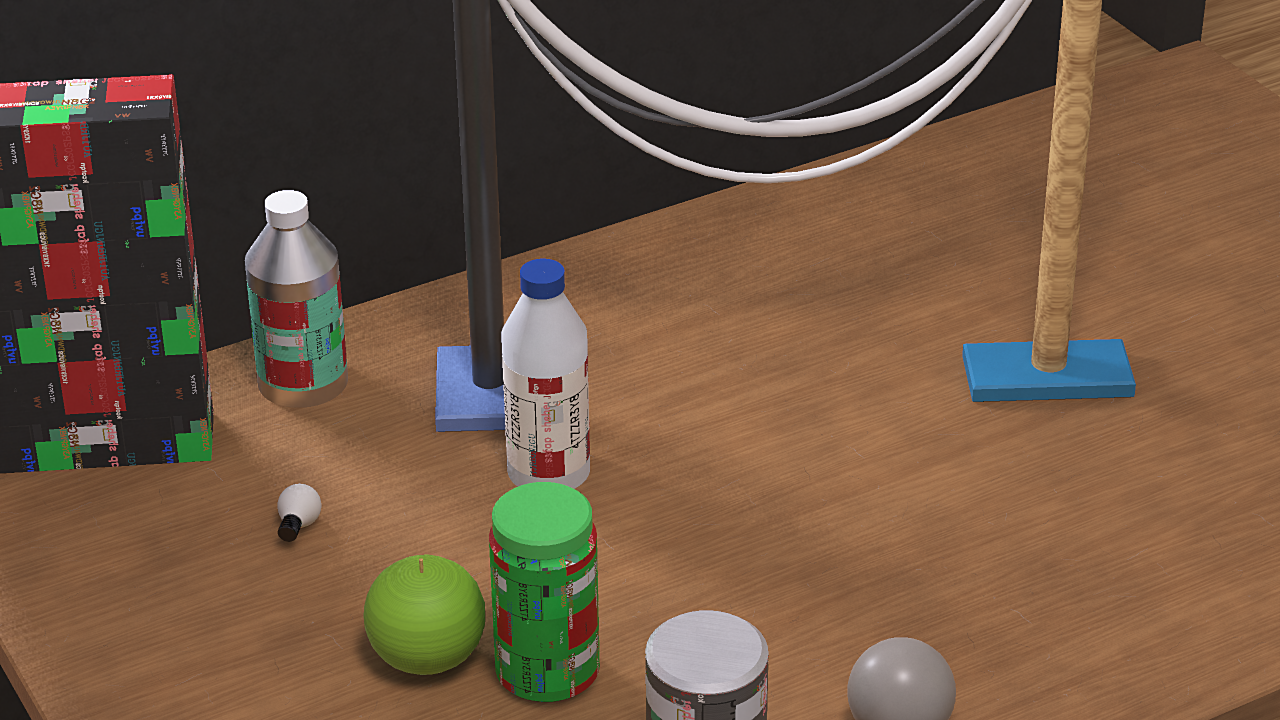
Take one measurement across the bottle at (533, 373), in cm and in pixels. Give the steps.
Physical size ≈ 5.8 cm
Edges: (503, 375), (587, 372)
Apparent size = √((587 - 503)² + (375 - 372)²) = 84 px
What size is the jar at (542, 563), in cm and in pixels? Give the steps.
Physical size ≈ 14.4 cm
Edges: (540, 482), (548, 701)
Apparent size = √((548 - 540)² + (701 - 482)²) = 219 px
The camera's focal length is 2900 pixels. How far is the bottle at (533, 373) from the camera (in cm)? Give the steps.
Distance = focal length · physical size / apparent size = 2900 · 5.8 / 84 = 200.2 cm
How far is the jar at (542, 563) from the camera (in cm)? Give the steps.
Distance = focal length · physical size / apparent size = 2900 · 14.4 / 219 = 190.7 cm
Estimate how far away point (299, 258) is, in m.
2.058
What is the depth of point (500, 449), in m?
2.081
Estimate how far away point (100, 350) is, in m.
2.007
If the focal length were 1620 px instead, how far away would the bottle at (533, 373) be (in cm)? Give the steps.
Distance = focal length · physical size / apparent size = 1620 · 5.8 / 84 = 111.9 cm
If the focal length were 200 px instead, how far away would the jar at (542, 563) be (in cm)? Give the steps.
Distance = focal length · physical size / apparent size = 200 · 14.4 / 219 = 13.2 cm
